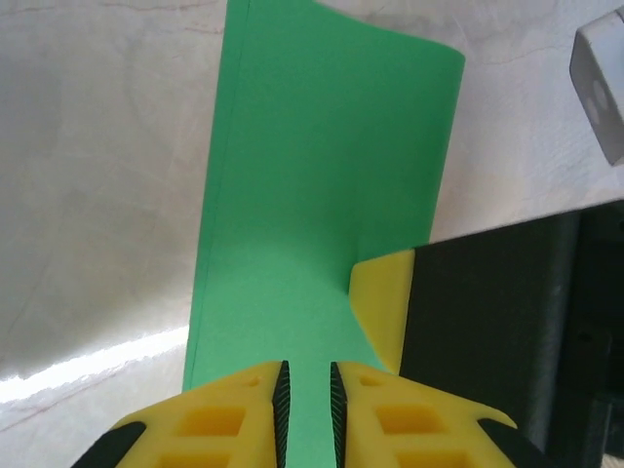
**Question:** The spot at pixel (155, 191) and the spot at pixel (312, 68): which is further from the camera?
**Answer:** spot at pixel (312, 68)

**Question:** Distance to the spot at pixel (448, 109) exceeds distance to the spot at pixel (556, 281) by how much in centimeters? Number only.
**Answer:** 9.0

**Question:** Find the real distance, not the image one, between the spot at pixel (600, 314) and the spot at pixel (128, 292). Give it in centimeters. Number only.
**Answer:** 11.5

**Question:** Quick sanity check: the spot at pixel (600, 314) more than 4 centimetres out from the camera? (Y/N)
**Answer:** Y.

**Question:** Measure how far the spot at pixel (556, 281) and the spot at pixel (448, 109) are from each other. Give it in centimeters. Number only.
**Answer:** 11.3

**Question:** Say the depth of the spot at pixel (207, 99). Give it in centimeters. Number only.
**Answer:** 10.4

**Question:** Let me check the distance from the spot at pixel (207, 99) to the spot at pixel (155, 191). Give it in centimeters. Number only.
**Answer:** 2.9

